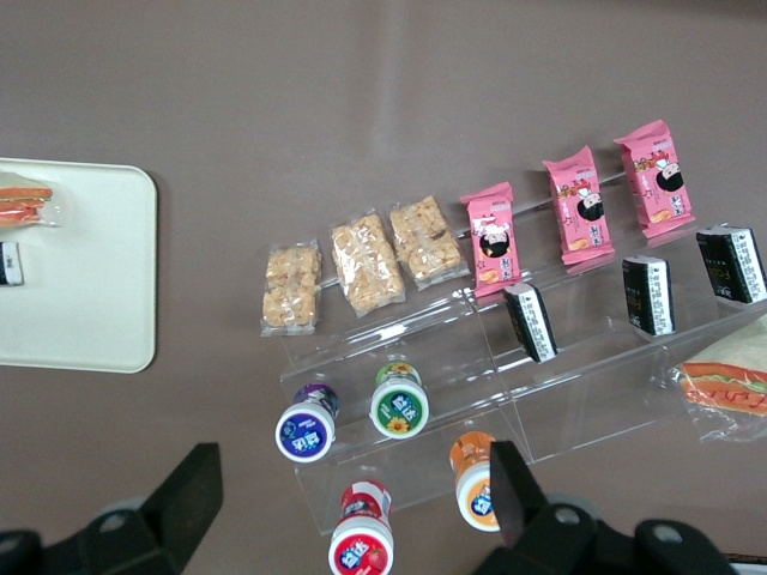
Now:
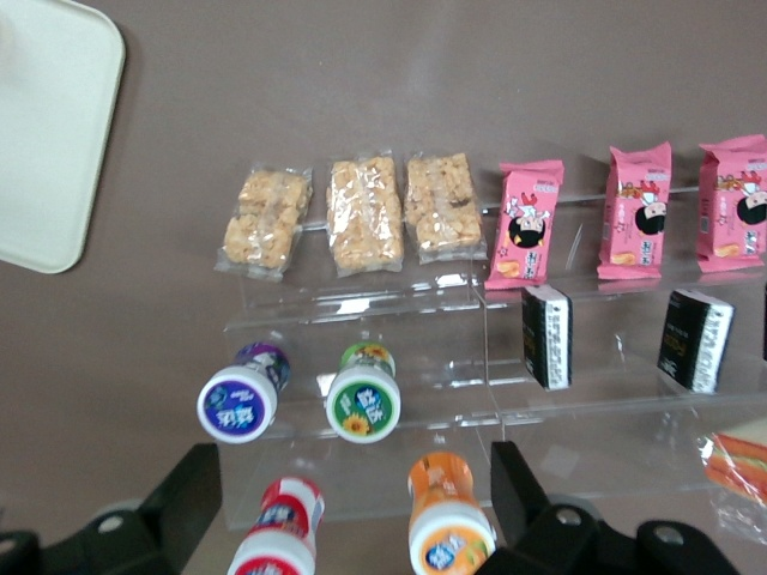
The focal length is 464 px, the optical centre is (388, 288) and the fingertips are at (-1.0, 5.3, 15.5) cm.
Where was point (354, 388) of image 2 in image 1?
[389, 397]
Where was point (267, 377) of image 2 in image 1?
[323, 406]
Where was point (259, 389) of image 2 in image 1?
[318, 416]
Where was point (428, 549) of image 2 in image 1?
[471, 500]
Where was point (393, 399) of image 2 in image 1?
[420, 398]
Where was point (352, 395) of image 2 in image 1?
[389, 403]
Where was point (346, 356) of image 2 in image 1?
[379, 377]
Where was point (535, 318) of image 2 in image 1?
[514, 310]
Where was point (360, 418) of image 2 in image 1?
[399, 419]
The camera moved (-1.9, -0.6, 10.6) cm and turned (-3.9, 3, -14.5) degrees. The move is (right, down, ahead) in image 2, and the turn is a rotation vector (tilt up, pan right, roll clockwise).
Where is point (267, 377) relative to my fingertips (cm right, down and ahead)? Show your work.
Same point in image 1: (323, 406)
Lens distortion: small
Without the rotation = (323, 406) rotated by (3.9, -3, 14.5) degrees = (276, 351)
Shift in y = 351 - 377 = -26 px
Pixels from centre = 351 - 288 = 63 px
Depth = (focal length * move down - pixels from centre * move ahead) / shift = (464 * (-0.6) - 63 * 10.6) / (-26) = (-278.4 - 667.8) / (-26) = -946.2 / (-26) = 36.4 cm
Right of the camera = (x - centre x) * depth / focal length = (267 - 388) * 36.4 / 464 = -9.5 cm
Down from the camera = (y - centre y) * depth / focal length = (377 - 288) * 36.4 / 464 = 7.0 cm
From the fingertips = (right, down, depth) - fingertips = (-9.5, 7.0, 36.4) - (-1.0, 5.3, 15.5) = (-8.5, 1.7, 20.9) cm
Between the fingers? no
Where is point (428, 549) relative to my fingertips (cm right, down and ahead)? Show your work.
Same point in image 1: (471, 500)
Lens distortion: small
Without the rotation = (471, 500) rotated by (3.9, -3, 14.5) degrees = (395, 473)
Shift in y = 473 - 549 = -76 px
Pixels from centre = 473 - 288 = 185 px
Depth = (focal length * move down - pixels from centre * move ahead) / shift = (464 * (-0.6) - 185 * 10.6) / (-76) = (-278.4 - 1961) / (-76) = -2239.4 / (-76) = 29.5 cm
Right of the camera ≈ 2.6 cm
Down from the camera ≈ 16.8 cm
From the fingertips = (right, down, depth) - fingertips = (2.6, 16.8, 29.5) - (-1.0, 5.3, 15.5) = (3.6, 11.5, 14.0) cm
Between the fingers? no
